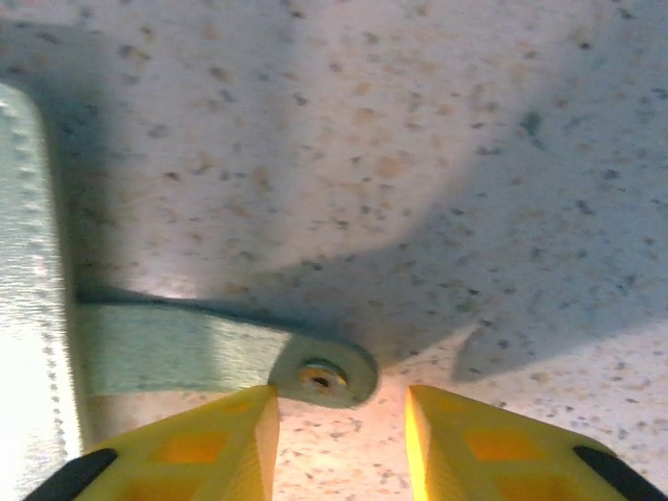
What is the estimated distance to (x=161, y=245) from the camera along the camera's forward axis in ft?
0.267

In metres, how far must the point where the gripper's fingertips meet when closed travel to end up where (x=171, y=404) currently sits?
0.040

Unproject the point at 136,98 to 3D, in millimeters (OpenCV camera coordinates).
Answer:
(-35, -27, 71)

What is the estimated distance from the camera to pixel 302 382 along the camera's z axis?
0.301ft

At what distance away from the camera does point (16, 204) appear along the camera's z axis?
0.074 metres

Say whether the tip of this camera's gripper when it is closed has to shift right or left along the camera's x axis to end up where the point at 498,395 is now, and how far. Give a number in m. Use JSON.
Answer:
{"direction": "right", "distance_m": 0.037}

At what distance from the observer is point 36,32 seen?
6.7 cm

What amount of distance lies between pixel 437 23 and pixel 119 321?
8.4cm

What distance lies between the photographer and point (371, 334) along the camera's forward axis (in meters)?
0.090

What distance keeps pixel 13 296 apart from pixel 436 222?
85mm

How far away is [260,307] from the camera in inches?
3.42

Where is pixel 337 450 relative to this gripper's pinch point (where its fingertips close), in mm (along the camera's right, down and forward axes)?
(-1, 14, 9)

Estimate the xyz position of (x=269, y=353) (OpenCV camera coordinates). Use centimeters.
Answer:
(-1.4, 2.2, 8.9)

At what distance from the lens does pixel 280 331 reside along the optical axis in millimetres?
88

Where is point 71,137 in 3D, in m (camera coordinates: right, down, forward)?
(-0.048, -0.021, 0.073)

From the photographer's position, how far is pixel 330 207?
0.079 meters

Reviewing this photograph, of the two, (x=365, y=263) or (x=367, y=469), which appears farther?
(x=367, y=469)

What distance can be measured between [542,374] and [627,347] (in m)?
0.020

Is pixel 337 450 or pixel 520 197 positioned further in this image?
pixel 337 450

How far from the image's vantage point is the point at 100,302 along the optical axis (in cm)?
8.6

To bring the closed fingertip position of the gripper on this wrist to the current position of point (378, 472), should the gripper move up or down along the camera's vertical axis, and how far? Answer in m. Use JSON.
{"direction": "down", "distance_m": 0.022}

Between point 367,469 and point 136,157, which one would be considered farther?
point 367,469

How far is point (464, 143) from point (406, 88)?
0.015 metres

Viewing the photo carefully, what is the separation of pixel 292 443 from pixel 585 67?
3.97 inches
